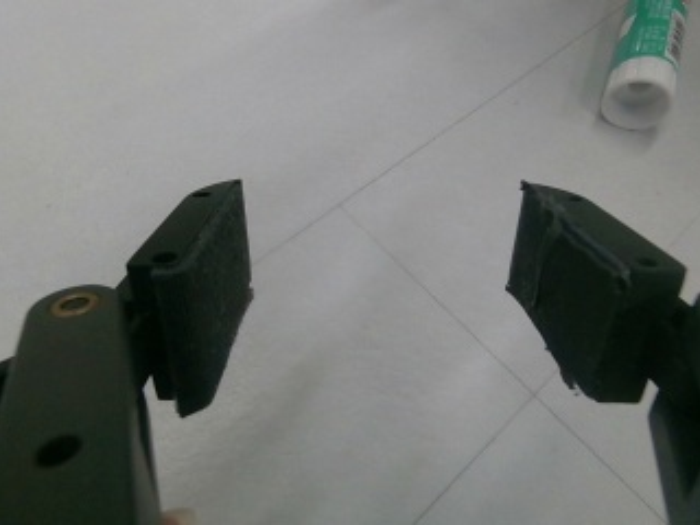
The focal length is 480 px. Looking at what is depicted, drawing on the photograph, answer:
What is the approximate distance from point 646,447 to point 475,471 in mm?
53

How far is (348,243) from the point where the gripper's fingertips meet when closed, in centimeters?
6.3

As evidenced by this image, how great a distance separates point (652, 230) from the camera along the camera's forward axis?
0.580ft

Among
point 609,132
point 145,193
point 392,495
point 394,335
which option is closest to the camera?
point 392,495

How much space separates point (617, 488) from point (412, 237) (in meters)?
0.099

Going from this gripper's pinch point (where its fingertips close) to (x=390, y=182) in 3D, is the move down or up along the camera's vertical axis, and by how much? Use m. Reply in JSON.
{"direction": "up", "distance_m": 0.026}

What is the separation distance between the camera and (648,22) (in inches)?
7.67

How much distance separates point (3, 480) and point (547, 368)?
142 mm

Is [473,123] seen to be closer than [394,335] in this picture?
No

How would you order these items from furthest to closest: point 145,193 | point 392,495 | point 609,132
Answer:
point 609,132 > point 145,193 > point 392,495

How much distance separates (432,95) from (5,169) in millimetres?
174

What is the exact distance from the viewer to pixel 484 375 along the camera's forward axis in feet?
0.490

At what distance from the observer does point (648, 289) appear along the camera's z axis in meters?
0.075

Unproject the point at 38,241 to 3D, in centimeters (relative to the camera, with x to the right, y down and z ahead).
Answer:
(-11.0, -0.7, 16.6)

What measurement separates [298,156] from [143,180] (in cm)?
6.0

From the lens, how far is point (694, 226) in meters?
0.178

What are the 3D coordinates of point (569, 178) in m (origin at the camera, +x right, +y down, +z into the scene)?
(0.087, -0.033, 0.188)

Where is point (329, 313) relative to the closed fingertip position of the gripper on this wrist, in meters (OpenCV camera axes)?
(-0.012, 0.022, 0.050)

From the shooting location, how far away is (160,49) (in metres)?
0.215

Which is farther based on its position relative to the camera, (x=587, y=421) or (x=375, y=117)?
(x=375, y=117)

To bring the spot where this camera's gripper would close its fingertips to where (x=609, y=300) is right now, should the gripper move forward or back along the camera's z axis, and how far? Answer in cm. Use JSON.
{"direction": "back", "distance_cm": 3.0}

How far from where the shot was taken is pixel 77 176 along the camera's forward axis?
180 millimetres

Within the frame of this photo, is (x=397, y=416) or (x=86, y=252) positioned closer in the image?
(x=397, y=416)

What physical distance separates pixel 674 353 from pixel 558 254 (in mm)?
26

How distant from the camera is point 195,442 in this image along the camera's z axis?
137 millimetres

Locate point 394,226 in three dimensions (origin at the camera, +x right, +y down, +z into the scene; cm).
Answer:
(1.6, -1.3, 17.4)

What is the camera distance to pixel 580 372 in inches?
3.43
